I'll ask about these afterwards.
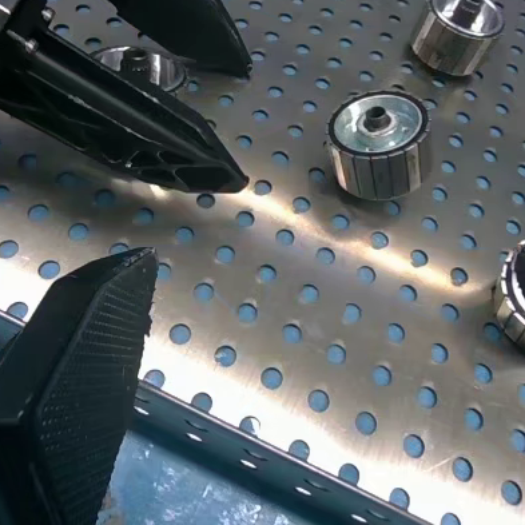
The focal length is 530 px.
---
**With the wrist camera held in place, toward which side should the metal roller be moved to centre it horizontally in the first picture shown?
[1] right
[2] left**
2

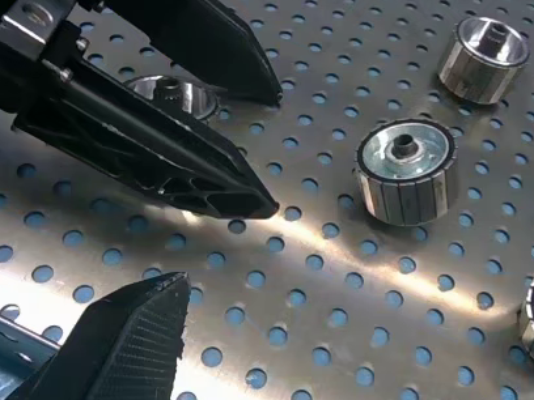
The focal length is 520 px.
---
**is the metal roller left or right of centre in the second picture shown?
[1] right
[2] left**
1

